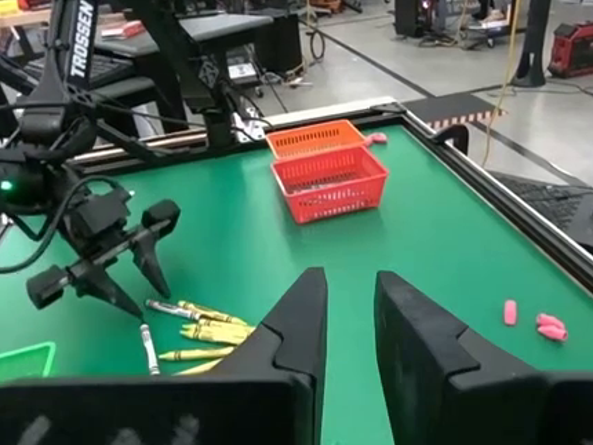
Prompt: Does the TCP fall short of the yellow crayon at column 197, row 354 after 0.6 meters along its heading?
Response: No

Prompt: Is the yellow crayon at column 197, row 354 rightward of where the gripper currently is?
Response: No

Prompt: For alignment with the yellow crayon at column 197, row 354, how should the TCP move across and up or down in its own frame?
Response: 0.123 meters left, 0.237 meters down

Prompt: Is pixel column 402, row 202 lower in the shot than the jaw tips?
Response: No

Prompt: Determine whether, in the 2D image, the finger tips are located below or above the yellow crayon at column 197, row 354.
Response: Above

